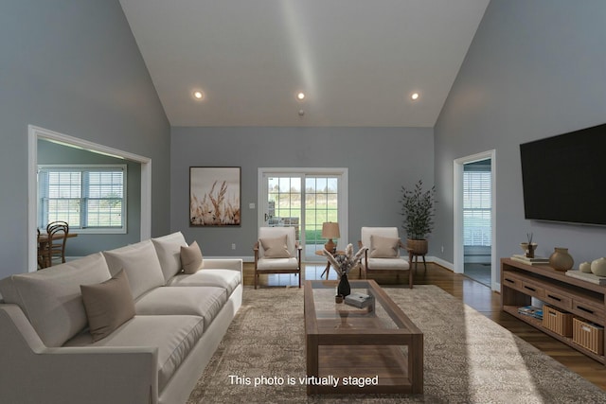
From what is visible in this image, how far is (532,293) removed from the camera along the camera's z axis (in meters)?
3.36

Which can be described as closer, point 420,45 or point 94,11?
point 94,11

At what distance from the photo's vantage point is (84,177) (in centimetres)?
677

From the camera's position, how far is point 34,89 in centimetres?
321

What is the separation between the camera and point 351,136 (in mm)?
6891

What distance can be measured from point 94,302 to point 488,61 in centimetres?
565

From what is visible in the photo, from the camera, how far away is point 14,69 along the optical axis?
2961mm

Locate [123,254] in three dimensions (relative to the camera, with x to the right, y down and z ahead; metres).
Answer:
(-1.52, 0.44, 2.76)

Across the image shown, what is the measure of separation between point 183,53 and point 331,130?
314cm

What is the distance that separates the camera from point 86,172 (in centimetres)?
677

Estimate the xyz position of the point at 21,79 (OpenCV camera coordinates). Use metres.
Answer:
(-2.64, -1.15, 3.04)

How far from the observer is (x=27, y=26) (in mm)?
3115

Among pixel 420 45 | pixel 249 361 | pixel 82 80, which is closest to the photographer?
pixel 249 361

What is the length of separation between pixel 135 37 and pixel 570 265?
21.4 feet

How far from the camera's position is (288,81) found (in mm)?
5957

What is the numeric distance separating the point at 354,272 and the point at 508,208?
8.68 ft

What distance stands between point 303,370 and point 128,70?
16.4ft

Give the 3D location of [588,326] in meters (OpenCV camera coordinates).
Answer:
(2.37, 1.04, 2.70)

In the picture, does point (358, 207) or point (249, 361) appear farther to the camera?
point (358, 207)

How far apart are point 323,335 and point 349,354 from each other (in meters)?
0.54

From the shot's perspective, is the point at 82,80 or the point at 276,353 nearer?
the point at 276,353

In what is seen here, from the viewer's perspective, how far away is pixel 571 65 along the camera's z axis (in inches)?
132

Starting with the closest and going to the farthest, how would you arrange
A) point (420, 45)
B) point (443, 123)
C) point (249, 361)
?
1. point (249, 361)
2. point (420, 45)
3. point (443, 123)
